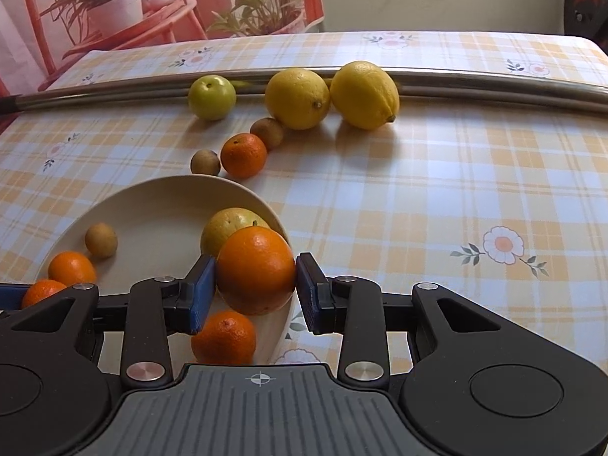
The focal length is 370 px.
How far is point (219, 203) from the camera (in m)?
0.274
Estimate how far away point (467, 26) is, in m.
1.205
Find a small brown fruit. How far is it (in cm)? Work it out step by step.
Pixel: (266, 129)
Opposite edges: (258, 120), (280, 143)
Size in pixels = sqrt((280 - 258)^2 + (143 - 120)^2) = 32 px
Actual size: about 2.8 cm
Distance from the camera = focal length * actual size / size in pixels = 370 * 2.8 / 32 = 32.4 cm
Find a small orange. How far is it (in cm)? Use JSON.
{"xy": [227, 338], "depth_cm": 17.8}
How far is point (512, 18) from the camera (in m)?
1.103
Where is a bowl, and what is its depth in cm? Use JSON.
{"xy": [158, 219], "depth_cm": 29.0}
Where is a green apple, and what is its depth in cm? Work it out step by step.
Pixel: (213, 95)
Opposite edges: (188, 98), (236, 98)
Size in pixels = 236 - 188 = 48 px
Actual size: about 4.8 cm
Distance from the camera = focal length * actual size / size in pixels = 370 * 4.8 / 48 = 37.0 cm
